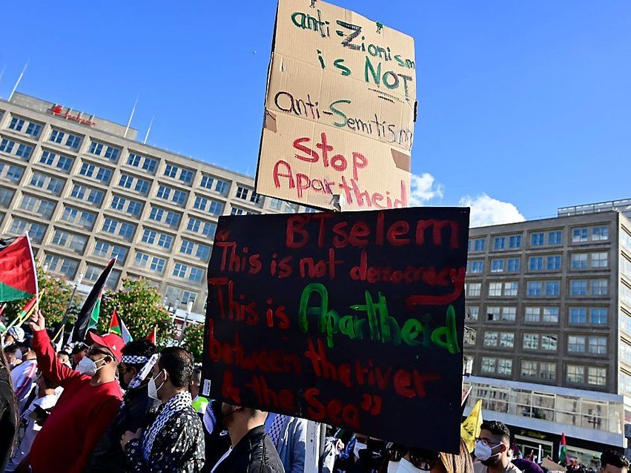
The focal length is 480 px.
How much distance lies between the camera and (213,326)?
304 cm

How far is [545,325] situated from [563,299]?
9.80 ft

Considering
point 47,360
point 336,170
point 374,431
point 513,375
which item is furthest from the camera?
point 513,375

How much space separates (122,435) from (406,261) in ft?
8.44

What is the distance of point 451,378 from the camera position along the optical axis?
2256 mm

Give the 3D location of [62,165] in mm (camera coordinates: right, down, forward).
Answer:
(-27596, -7733, 52149)

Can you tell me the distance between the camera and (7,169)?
51.0 meters

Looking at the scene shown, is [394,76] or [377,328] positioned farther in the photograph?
[394,76]

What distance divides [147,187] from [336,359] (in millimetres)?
54575

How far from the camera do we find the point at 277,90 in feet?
12.7

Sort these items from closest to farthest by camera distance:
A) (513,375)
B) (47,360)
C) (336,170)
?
(336,170) → (47,360) → (513,375)

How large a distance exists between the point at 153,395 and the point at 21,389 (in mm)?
3848

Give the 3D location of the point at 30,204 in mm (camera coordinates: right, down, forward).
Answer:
(-30193, -3425, 50578)

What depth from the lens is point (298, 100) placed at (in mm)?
3935

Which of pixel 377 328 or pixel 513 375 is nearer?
pixel 377 328

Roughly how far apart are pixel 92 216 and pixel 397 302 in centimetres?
5476

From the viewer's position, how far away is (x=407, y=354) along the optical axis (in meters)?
2.41

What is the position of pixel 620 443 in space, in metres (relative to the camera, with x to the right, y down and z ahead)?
(22.55, 15.34, 36.50)

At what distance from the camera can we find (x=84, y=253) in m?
50.1

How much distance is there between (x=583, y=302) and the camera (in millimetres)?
44516

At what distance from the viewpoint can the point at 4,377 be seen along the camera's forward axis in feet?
10.0

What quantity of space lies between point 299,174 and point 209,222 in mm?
51704

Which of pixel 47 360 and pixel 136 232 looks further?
pixel 136 232
